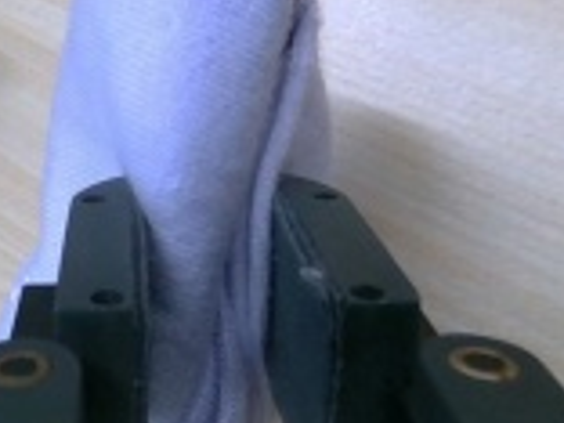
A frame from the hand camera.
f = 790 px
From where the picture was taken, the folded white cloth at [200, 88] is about 8.8 centimetres away.
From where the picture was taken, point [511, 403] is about 6.7 centimetres away.
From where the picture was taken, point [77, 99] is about 10.0 centimetres away.
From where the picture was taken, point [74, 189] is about 10.4 centimetres away.
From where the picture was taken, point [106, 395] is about 7.2 centimetres away.
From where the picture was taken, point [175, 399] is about 9.5 centimetres away.
